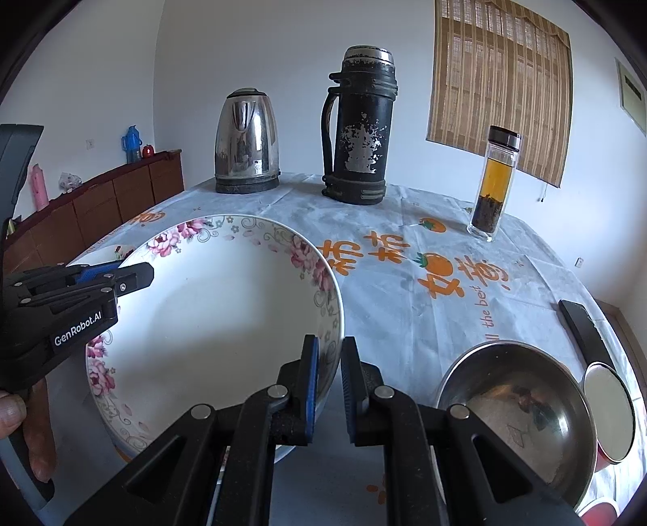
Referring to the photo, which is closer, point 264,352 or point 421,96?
point 264,352

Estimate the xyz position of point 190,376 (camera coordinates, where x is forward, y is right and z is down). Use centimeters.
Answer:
(13.3, -8.7, 6.2)

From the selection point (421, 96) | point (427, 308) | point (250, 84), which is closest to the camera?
point (427, 308)

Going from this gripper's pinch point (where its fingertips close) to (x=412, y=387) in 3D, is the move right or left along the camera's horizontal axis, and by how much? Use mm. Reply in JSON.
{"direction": "right", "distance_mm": 63}

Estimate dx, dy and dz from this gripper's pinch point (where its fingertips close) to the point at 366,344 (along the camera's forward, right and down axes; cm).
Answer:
(6.8, 3.2, 1.7)

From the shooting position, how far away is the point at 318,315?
14.5 centimetres

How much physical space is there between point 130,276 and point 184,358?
67mm

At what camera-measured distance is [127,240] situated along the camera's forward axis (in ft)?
1.049

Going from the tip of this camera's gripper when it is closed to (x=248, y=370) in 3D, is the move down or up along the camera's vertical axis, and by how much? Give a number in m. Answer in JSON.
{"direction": "down", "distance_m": 0.019}

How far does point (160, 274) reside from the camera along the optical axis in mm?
164

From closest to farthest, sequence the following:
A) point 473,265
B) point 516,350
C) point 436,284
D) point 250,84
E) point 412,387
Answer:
1. point 516,350
2. point 412,387
3. point 436,284
4. point 473,265
5. point 250,84

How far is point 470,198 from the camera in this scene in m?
1.523

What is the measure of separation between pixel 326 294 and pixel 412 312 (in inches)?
4.88

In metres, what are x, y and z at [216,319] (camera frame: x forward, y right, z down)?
(0.160, -0.076, 0.028)

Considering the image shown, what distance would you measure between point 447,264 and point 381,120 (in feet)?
0.949

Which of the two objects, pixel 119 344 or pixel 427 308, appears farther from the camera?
pixel 427 308

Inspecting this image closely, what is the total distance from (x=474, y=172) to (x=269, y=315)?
1838 millimetres

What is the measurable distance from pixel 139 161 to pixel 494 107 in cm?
280.7

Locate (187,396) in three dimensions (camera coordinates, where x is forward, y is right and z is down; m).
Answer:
(0.123, -0.085, 0.073)

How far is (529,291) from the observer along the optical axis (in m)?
0.273

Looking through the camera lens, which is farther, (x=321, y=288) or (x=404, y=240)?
(x=404, y=240)

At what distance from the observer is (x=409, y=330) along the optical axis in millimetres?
212

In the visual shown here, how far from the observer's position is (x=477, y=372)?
11.8 cm

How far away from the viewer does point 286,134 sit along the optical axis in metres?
1.606

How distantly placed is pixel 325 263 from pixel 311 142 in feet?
5.737

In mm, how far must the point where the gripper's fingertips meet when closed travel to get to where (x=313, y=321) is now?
21

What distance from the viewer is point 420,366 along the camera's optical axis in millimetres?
180
